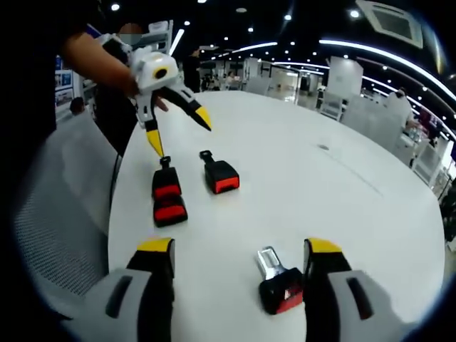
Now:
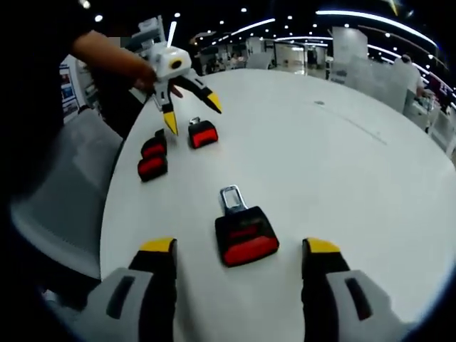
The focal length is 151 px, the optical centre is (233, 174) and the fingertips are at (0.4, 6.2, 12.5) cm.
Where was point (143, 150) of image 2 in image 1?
[155, 188]
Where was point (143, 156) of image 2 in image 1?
[155, 195]
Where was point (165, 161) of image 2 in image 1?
[184, 206]
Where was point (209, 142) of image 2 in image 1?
[229, 188]
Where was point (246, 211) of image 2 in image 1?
[287, 273]
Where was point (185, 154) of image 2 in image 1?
[203, 198]
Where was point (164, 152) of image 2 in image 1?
[180, 194]
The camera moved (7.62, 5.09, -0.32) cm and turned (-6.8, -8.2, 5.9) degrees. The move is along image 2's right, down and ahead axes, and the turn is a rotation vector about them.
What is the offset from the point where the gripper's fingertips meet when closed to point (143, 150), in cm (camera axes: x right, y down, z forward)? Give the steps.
Same point in image 1: (155, 188)
Lens distortion: too large to triangulate
Depth by eye ≈ 24.6 cm
Right of the camera ≈ -17.0 cm
Down from the camera ≈ -4.6 cm
Offset = (right, down, depth) − fingertips = (-17.0, -4.6, 24.6) − (0.4, 6.2, 12.5) = (-17.4, -10.8, 12.1) cm
Between the fingers? no
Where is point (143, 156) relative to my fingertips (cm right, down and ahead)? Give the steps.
Same point in image 1: (155, 195)
Lens distortion: too large to triangulate
Depth by eye ≈ 24.5 cm
Right of the camera ≈ -16.8 cm
Down from the camera ≈ -3.5 cm
Offset = (right, down, depth) − fingertips = (-16.8, -3.5, 24.5) − (0.4, 6.2, 12.5) = (-17.2, -9.7, 12.0) cm
Between the fingers? no
